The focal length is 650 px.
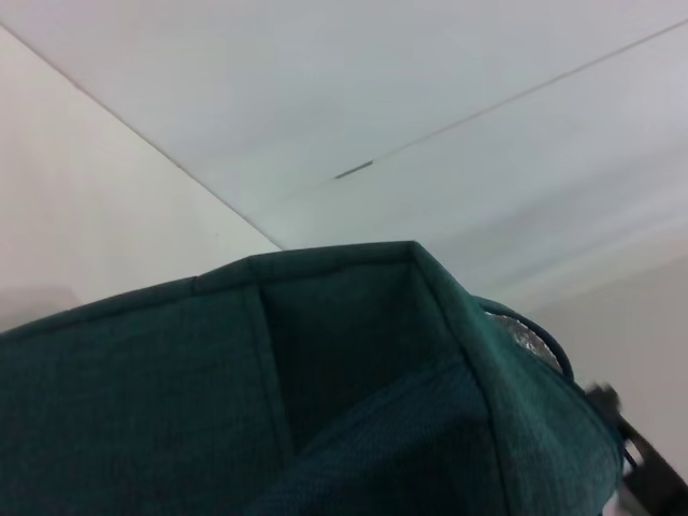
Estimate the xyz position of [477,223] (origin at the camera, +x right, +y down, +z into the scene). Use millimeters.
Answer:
(193, -52, 899)

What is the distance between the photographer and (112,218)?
16.17 inches

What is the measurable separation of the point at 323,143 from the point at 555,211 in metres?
0.47

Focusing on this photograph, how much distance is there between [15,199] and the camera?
32.2 cm

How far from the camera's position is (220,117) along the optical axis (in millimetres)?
528

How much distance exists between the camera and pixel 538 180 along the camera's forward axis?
81.6 cm

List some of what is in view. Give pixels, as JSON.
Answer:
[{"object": "bag", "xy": [324, 409]}]

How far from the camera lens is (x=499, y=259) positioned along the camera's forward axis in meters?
1.07

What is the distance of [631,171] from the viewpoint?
87.5 centimetres

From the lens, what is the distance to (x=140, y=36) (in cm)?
42.6

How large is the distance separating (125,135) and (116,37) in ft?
0.27

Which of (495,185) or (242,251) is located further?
(495,185)

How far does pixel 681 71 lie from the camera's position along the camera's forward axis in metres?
0.66

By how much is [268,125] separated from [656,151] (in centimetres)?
53.6

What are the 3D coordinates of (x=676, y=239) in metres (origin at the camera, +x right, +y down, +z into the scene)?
(0.646, -0.042, 1.258)

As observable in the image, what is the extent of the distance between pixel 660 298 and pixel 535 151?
83.1 centimetres

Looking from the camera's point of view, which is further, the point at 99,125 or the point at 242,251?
the point at 242,251

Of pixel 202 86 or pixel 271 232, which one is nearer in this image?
pixel 202 86
